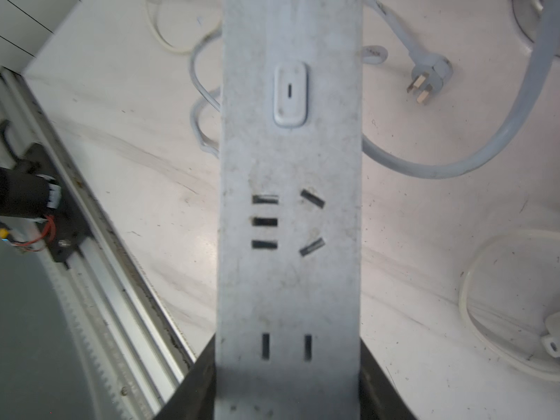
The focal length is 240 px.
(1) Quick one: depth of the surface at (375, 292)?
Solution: Somewhere near 9.8 inches.
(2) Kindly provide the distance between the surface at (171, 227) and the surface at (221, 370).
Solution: Somewhere around 11.1 inches.
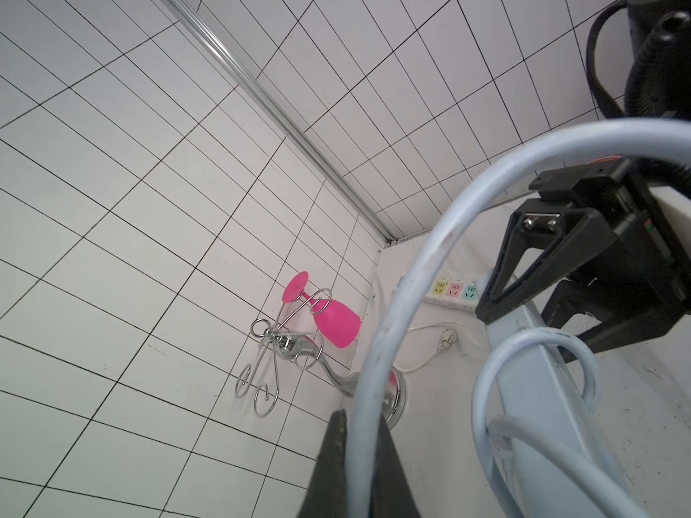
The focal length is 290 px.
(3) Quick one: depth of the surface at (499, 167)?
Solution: Somewhere near 2.9 inches.
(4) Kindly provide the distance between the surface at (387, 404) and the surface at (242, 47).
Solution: Somewhere around 32.5 inches.
